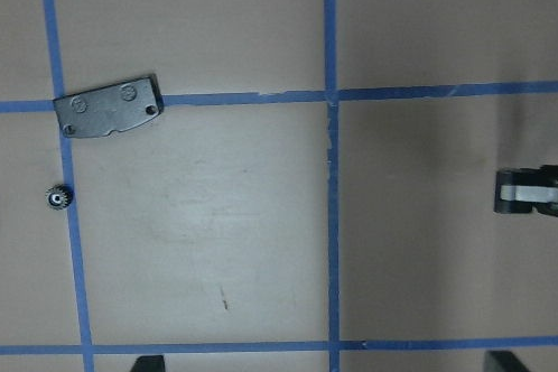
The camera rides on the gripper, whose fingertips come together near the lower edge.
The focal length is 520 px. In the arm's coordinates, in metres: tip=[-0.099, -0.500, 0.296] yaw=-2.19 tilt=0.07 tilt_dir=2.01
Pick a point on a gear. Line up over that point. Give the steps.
Gear: at (59, 196)
Going straight down, the gripper lands at: (308, 181)
Gap right in the picture ≈ -0.224 m
Gap up in the picture ≈ -0.009 m
Picture right, in the arm's axes = (cos(yaw), sin(yaw)) = (cos(-2.19), sin(-2.19)) = (-0.580, -0.814)
Picture up, in the arm's axes = (-sin(yaw), cos(yaw)) = (0.814, -0.580)
Move = gap right × picture right + gap up × picture up = -0.224 × (-0.580, -0.814) + (-0.009) × (0.814, -0.580) = (0.123, 0.188) m
Target = tip + move = (-0.099, -0.500) + (0.123, 0.188) = (0.024, -0.312) m
Distance to move = √(0.123² + 0.188²) = 0.225 m
Lined up already (within 0.02 m)? 0.225 ≥ 0.02, so no
